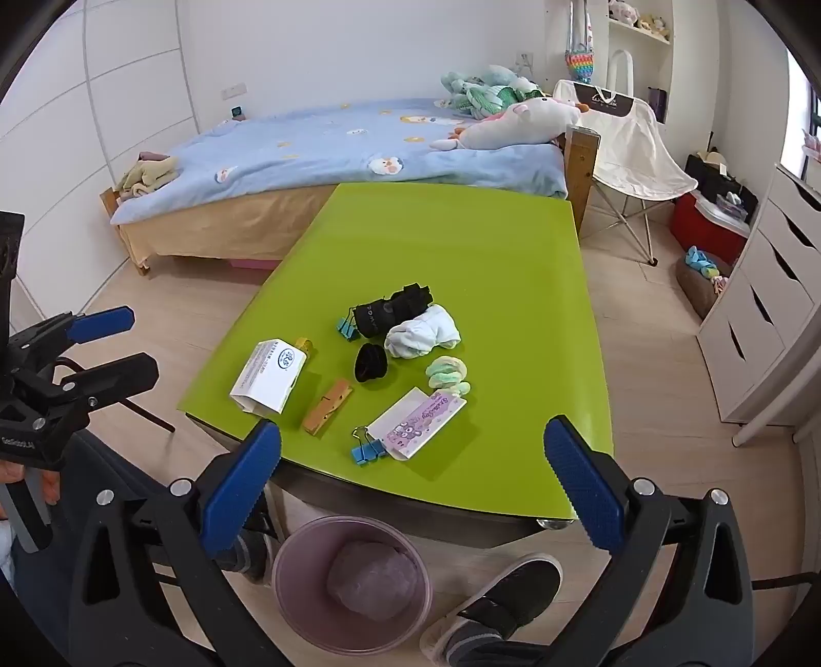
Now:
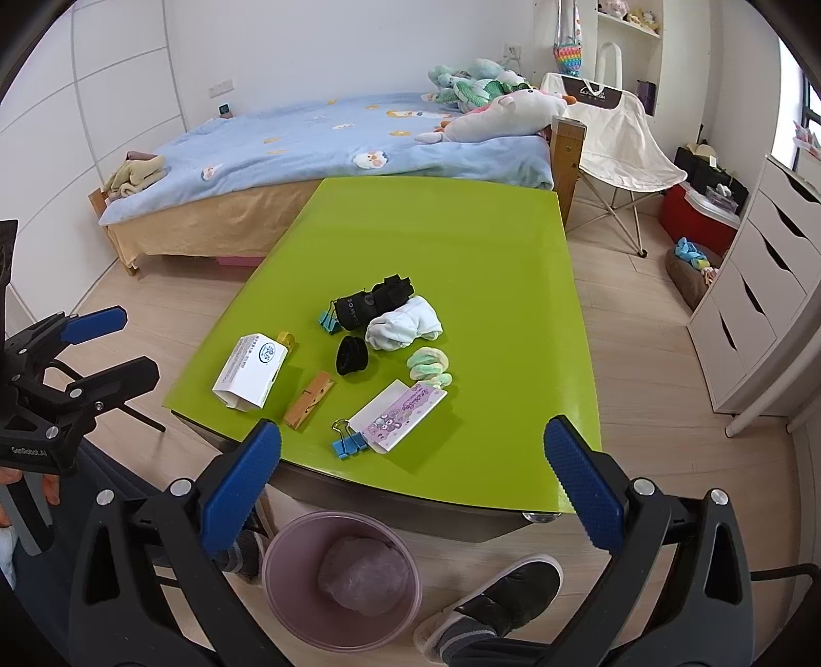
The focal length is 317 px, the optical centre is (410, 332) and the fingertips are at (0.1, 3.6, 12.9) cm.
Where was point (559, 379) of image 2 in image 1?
[573, 390]
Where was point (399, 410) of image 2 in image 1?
[419, 418]
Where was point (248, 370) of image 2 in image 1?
[266, 376]
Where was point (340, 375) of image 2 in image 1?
[359, 382]
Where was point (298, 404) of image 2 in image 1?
[317, 410]
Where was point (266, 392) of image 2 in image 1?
[284, 398]
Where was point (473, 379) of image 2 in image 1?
[490, 388]
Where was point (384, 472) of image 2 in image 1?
[400, 478]
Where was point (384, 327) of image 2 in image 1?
[403, 335]
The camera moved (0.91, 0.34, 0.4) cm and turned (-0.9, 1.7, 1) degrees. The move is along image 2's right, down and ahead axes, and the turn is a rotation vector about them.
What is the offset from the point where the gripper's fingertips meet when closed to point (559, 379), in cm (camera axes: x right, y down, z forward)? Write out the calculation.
Match in image 1: (573, 390)
Lens distortion: too large to triangulate
Depth ≈ 28.5 cm
Right of the camera ≈ 14.7 cm
Down from the camera ≈ 4.7 cm
From the fingertips = (right, down, depth) - fingertips = (14.7, 4.7, 28.5) - (0.1, 3.6, 12.9) = (14.6, 1.1, 15.6) cm
Between the fingers? no
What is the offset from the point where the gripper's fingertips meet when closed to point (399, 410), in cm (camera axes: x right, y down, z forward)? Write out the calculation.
Match in image 1: (419, 418)
Lens distortion: small
Without the rotation = (419, 418) rotated by (0.9, -1.7, -1) degrees = (411, 413)
Parallax in x = 411 - 399 = 12 px
Pixels from centre = 411 - 410 = 1 px
Depth = (focal length * move right - pixels from centre * move ahead) / parallax = (317 * 0.91 - 1 * 0.4) / 12 = (288.47 - 0.4) / 12 = 288.07 / 12 = 24.0 cm
Right of the camera = (x - centre x) * depth / focal length = (399 - 410) * 24.0 / 317 = -0.8 cm
Down from the camera = (y - centre y) * depth / focal length = (410 - 332) * 24.0 / 317 = 5.9 cm
From the fingertips = (right, down, depth) - fingertips = (-0.8, 5.9, 24.0) - (0.1, 3.6, 12.9) = (-0.9, 2.3, 11.1) cm
Between the fingers? no
